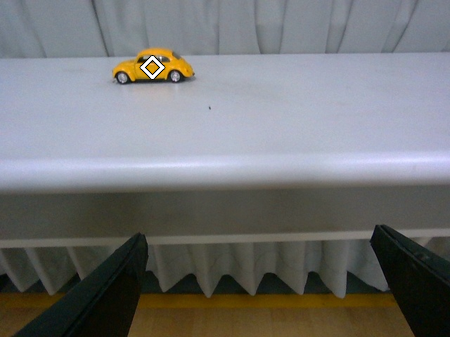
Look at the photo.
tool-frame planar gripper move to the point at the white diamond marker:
Left: 11.2 centimetres, then up: 0.0 centimetres.
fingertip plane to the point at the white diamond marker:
34.4 centimetres.
